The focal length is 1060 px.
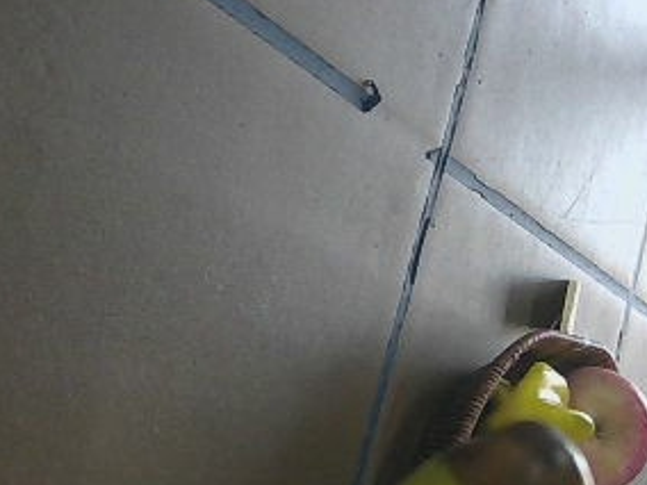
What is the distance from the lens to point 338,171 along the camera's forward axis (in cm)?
52.8

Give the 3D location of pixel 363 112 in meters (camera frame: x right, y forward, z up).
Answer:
(0.020, 0.537, 0.066)

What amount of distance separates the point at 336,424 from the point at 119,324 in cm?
18.4

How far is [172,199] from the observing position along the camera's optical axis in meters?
0.429

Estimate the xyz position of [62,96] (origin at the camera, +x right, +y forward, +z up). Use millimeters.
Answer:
(-92, 371, 52)

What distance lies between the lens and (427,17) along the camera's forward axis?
576 mm

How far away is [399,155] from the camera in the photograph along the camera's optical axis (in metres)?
0.575

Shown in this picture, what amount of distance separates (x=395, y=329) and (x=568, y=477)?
1.407 feet

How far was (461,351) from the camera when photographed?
67.8 centimetres

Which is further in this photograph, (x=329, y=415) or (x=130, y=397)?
(x=329, y=415)

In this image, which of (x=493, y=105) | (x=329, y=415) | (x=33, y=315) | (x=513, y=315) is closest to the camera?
(x=33, y=315)

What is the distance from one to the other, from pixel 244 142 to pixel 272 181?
1.11 inches

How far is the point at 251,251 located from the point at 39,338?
12.3cm

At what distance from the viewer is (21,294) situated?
373mm

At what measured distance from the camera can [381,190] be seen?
0.564 m

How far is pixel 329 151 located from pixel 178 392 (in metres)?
0.141

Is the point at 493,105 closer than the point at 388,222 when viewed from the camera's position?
No

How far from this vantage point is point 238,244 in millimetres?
470

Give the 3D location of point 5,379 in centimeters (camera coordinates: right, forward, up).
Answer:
(-11.1, 37.3, -4.8)

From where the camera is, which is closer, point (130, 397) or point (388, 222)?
point (130, 397)

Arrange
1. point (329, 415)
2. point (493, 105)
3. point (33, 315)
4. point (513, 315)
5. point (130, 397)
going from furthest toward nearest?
1. point (513, 315)
2. point (493, 105)
3. point (329, 415)
4. point (130, 397)
5. point (33, 315)

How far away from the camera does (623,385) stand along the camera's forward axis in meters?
0.748

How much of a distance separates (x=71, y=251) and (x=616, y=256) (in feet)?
2.014
